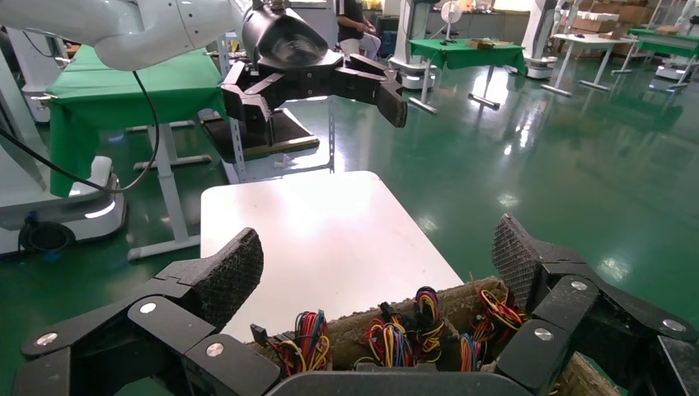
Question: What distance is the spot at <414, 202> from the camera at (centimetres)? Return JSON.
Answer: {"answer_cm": 223.3}

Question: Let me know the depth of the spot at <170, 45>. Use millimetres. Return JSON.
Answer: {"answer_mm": 538}

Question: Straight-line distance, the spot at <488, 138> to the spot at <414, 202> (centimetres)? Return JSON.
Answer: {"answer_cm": 127.6}

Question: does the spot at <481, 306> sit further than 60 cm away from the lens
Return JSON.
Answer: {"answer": false}

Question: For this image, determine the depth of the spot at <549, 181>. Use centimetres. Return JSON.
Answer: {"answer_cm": 249.8}

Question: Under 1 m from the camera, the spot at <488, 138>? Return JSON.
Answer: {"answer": false}

